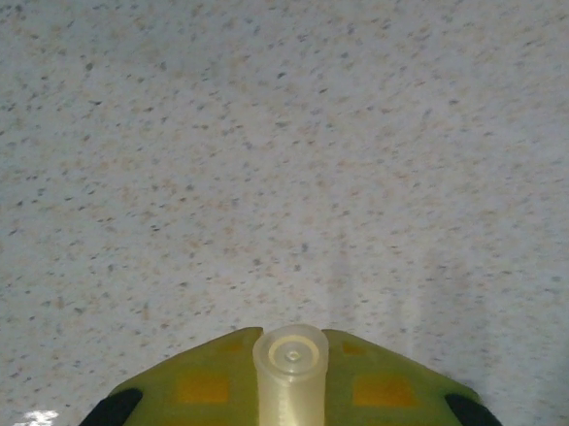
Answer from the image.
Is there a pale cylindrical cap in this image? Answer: Yes.
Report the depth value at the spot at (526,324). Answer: 23.9 cm.
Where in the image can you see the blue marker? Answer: I can't answer that: there isn't a blue marker in the photo.
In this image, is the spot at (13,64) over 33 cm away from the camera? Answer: No.
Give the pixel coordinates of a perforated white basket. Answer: I can't find the perforated white basket in this picture.
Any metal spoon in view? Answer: No.
